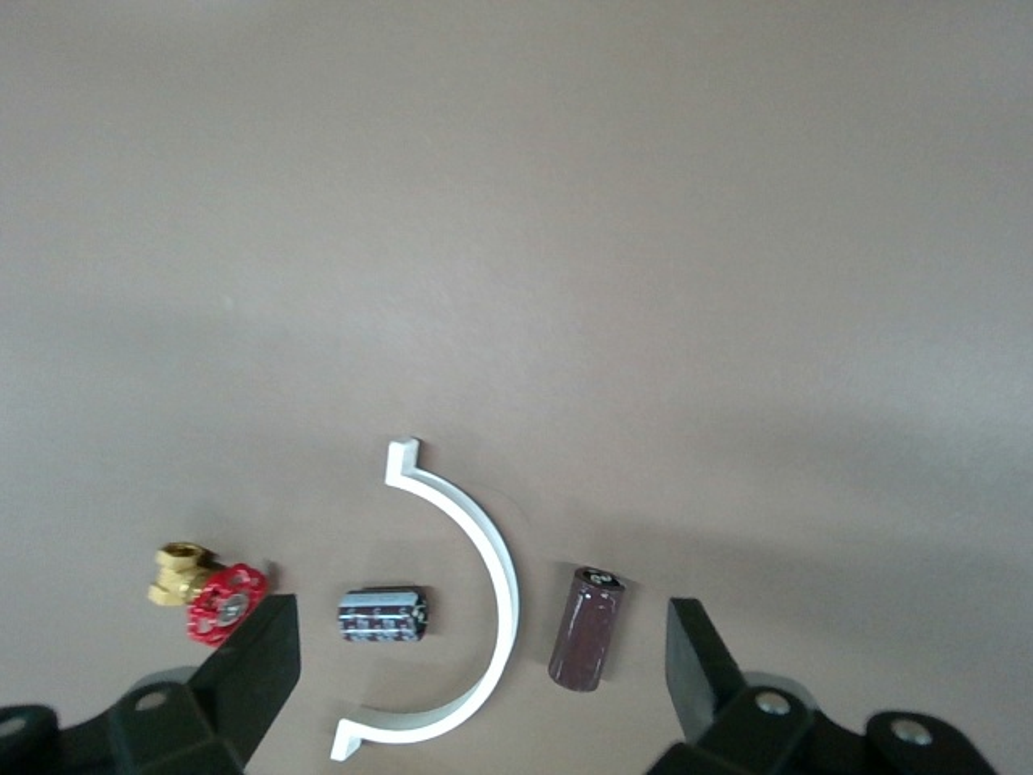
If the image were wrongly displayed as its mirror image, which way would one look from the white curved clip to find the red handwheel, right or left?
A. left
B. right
B
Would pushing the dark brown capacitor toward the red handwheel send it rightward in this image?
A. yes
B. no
B
